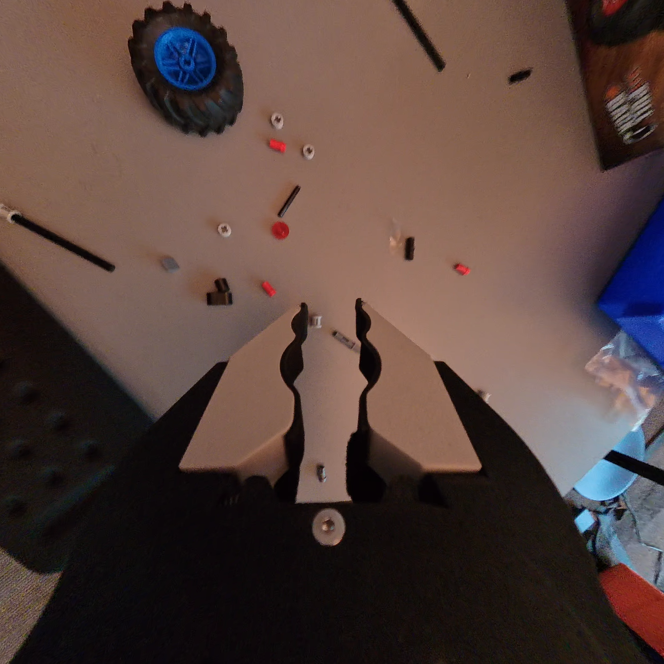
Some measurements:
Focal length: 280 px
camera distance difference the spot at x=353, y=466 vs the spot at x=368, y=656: 170 millimeters
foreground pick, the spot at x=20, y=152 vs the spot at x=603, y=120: the spot at x=20, y=152
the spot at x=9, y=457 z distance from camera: 148 millimeters
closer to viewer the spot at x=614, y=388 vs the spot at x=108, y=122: the spot at x=108, y=122
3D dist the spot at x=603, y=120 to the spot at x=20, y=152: 396 millimeters
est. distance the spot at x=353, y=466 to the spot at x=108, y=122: 268 millimeters
